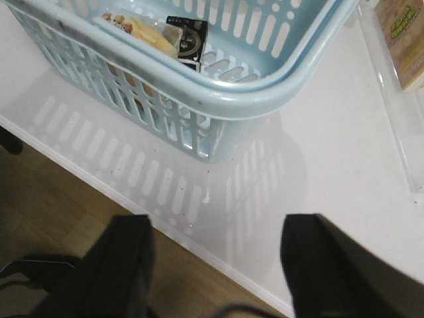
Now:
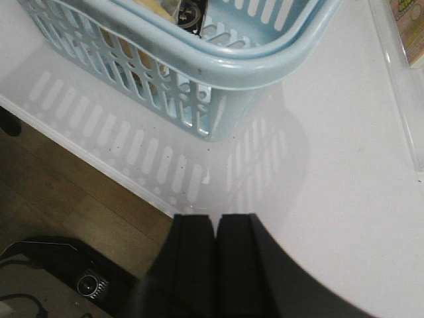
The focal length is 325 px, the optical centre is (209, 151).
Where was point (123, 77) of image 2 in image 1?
[125, 102]
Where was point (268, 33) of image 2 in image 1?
[266, 60]
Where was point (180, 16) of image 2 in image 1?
[181, 45]
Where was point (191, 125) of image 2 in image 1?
[191, 148]
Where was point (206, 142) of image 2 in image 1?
[206, 164]
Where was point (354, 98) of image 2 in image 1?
[350, 121]
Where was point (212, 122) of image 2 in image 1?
[212, 146]
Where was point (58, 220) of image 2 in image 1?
[57, 239]
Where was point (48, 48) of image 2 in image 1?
[53, 73]
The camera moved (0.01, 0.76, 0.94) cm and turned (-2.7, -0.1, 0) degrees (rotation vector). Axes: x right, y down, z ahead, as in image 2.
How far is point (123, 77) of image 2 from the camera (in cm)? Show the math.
Match in image 1: (125, 102)
Lens distortion: small
With the camera's turn undone = (125, 102) rotated by (2.7, 0.1, 0) degrees = (125, 86)
Shift in y = 86 - 77 = 9 px, too small to triangulate
Depth by eye ≈ 35.6 cm
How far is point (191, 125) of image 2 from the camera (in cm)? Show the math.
Match in image 1: (191, 148)
Lens distortion: small
With the camera's turn undone = (191, 148) rotated by (2.7, 0.1, 0) degrees = (192, 133)
Shift in y = 133 - 125 = 8 px, too small to triangulate
Depth by eye ≈ 35.1 cm
